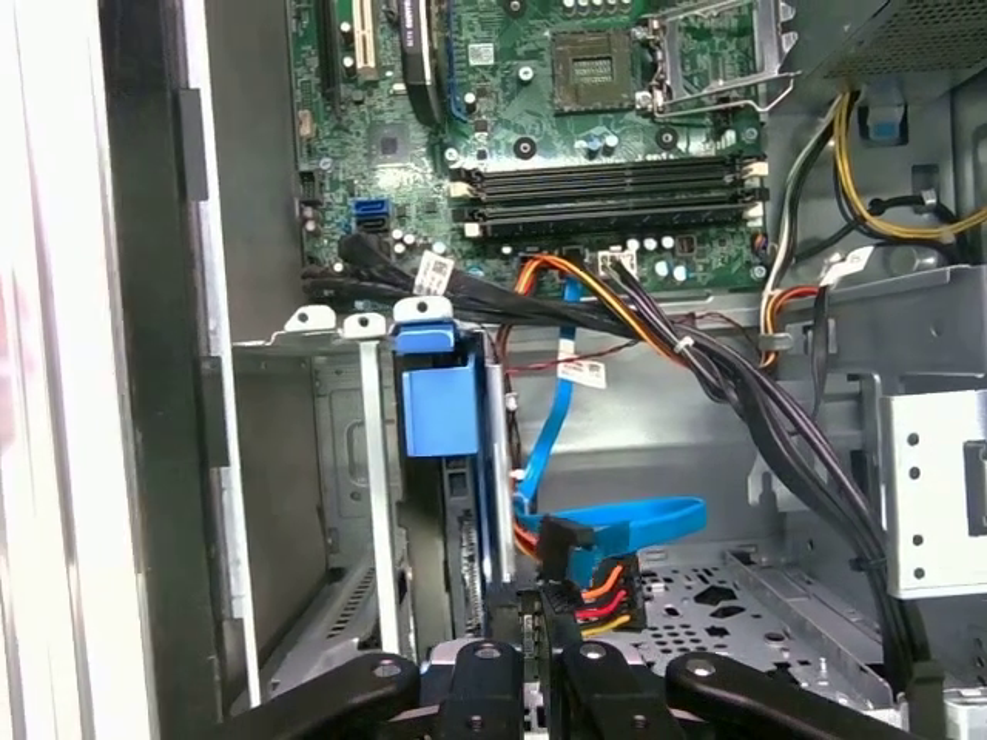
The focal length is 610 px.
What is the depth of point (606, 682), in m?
0.102
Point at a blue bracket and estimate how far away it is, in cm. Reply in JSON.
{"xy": [628, 528], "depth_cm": 16.6}
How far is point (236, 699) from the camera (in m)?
0.177
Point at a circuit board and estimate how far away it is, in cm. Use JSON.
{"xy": [543, 84], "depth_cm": 32.2}
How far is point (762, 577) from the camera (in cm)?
31.4
